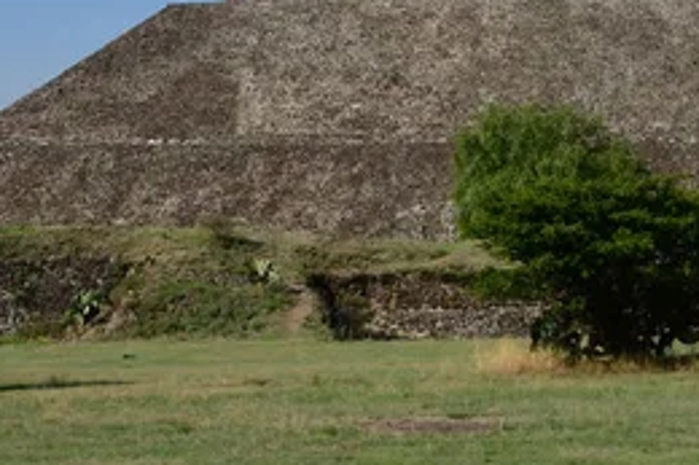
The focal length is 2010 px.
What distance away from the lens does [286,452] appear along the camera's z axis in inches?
540

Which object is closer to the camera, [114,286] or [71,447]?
[71,447]

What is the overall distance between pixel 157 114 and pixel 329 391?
40.8 meters

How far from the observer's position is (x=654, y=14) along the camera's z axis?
6414 centimetres

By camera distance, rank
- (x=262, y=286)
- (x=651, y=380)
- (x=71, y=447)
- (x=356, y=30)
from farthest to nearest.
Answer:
(x=356, y=30) > (x=262, y=286) > (x=651, y=380) > (x=71, y=447)

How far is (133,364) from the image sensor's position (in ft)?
82.7

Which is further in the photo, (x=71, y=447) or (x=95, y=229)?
(x=95, y=229)

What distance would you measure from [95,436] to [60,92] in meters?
46.8

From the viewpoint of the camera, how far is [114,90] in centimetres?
6066

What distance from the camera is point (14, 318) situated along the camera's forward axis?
111 feet

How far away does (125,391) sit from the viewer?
1942 centimetres

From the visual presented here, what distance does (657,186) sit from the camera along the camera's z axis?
22.4 meters

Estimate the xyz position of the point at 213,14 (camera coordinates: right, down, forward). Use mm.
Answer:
(-4479, -7179, 65973)

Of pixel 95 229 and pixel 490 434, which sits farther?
pixel 95 229

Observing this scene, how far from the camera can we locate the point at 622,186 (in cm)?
2197

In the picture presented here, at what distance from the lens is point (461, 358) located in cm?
2438

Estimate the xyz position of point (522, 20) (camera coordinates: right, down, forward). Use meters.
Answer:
(5.55, -6.79, 63.94)

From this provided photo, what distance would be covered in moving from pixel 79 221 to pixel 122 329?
66.3 feet

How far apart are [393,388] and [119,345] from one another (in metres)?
11.9

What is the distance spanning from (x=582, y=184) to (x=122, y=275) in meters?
13.6

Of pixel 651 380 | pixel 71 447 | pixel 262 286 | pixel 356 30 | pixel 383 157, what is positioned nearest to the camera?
pixel 71 447

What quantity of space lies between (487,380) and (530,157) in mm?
22852

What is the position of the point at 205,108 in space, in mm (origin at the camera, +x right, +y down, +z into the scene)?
(-4234, -3640, 59005)
